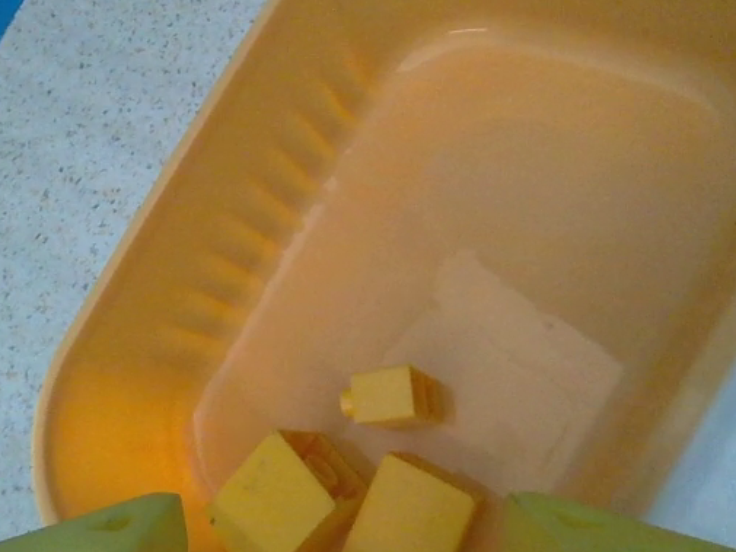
Prompt: What distance is the small yellow brick located at (400, 396) from the camera at? [cm] Answer in JSON.
Response: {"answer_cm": 16.7}

Prompt: How far should the jaws open to grab the small yellow brick located at (400, 396)? [cm] Answer in JSON.
Response: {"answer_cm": 1.7}

